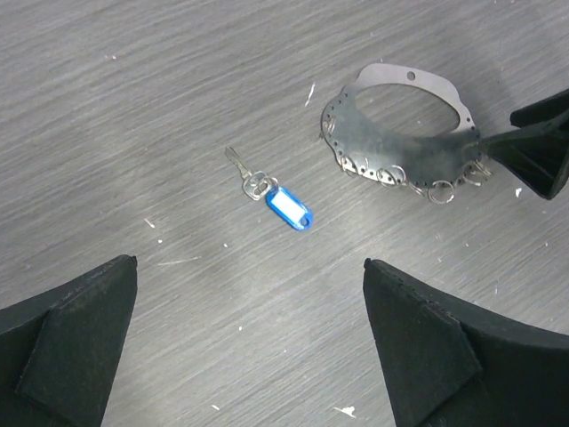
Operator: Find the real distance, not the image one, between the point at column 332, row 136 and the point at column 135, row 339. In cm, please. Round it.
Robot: 25 cm
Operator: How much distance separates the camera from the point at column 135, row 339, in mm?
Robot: 308 mm
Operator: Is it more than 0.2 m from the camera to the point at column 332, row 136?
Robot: Yep
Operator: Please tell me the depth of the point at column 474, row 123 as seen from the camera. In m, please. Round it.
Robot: 0.41 m
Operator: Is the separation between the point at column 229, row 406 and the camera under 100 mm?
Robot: Nope
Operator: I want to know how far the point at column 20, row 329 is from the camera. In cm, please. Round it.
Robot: 7 cm
